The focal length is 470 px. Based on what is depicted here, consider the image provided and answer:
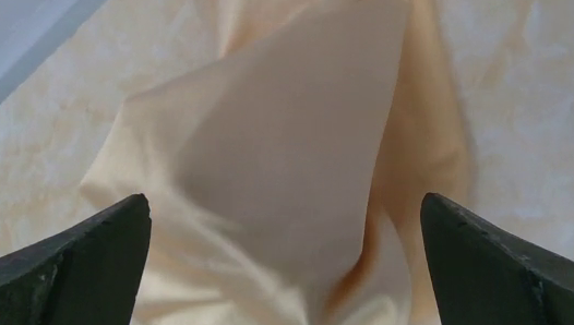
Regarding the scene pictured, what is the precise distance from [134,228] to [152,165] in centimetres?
4.0

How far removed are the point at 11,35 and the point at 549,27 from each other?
0.342m

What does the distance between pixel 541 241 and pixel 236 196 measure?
128mm

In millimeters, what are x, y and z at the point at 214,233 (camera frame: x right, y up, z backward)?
(-25, -25, -169)

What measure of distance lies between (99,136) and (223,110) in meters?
0.172

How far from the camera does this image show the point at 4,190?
353 mm

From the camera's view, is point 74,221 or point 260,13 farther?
point 74,221

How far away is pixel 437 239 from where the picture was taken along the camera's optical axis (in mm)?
133

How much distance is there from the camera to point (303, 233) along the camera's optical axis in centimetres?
18.0

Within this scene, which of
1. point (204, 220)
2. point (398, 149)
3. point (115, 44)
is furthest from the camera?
point (115, 44)

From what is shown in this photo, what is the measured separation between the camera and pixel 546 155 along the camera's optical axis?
0.632 feet

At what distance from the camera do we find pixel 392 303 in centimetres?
19.3

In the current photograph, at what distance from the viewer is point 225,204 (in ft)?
0.558

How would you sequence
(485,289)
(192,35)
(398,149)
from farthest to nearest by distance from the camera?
1. (192,35)
2. (398,149)
3. (485,289)

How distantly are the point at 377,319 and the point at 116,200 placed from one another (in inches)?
4.45

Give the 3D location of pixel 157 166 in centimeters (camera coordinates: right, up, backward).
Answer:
(-4.5, -0.1, -16.8)

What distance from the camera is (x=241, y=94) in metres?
0.170

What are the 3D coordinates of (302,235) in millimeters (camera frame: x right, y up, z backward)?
(6, -27, -180)

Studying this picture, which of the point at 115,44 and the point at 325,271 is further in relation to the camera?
the point at 115,44

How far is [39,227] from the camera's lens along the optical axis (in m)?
0.334

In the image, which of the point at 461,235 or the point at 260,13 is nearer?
the point at 461,235

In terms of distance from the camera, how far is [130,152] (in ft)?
0.571

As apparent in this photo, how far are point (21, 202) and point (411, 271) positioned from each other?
280mm
